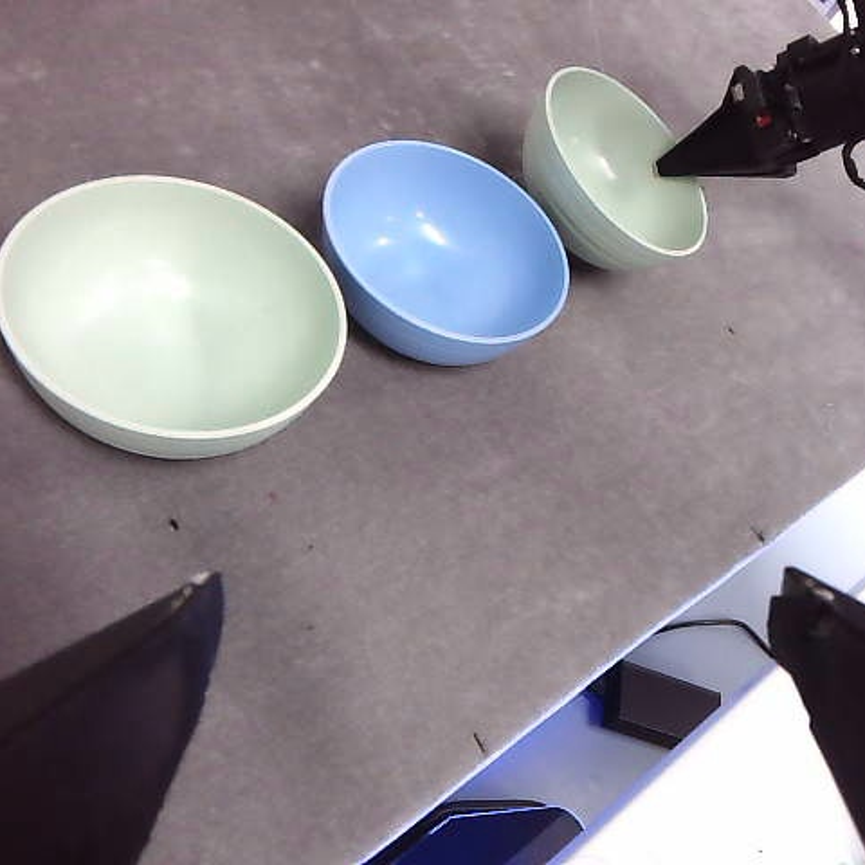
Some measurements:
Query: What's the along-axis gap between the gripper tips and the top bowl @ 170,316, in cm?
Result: 28.3 cm more.
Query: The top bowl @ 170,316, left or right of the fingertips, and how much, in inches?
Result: 6.3 in left.
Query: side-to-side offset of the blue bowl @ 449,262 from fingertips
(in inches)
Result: About 1.3 in left, I think.
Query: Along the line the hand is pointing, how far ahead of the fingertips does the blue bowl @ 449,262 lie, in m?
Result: Approx. 0.384 m.
